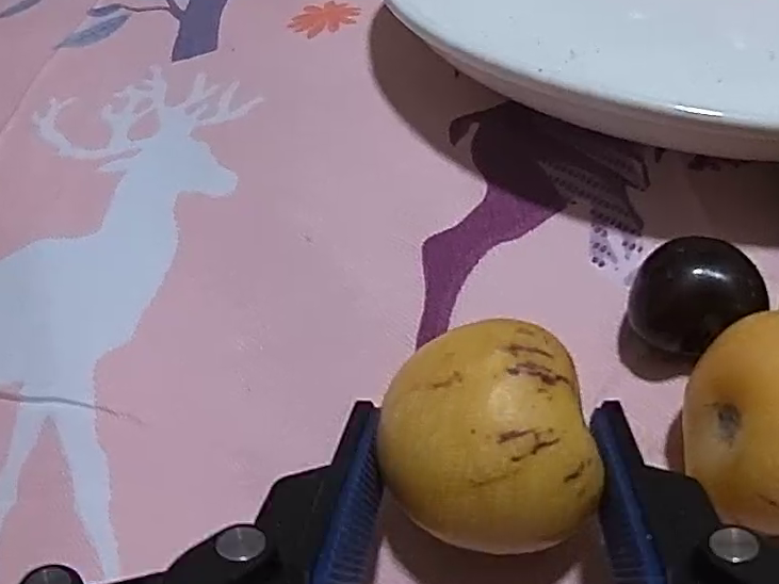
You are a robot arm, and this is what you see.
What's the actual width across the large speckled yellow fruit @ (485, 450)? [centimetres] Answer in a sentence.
From the image, the width of the large speckled yellow fruit @ (485, 450) is estimated at 3.2 cm.
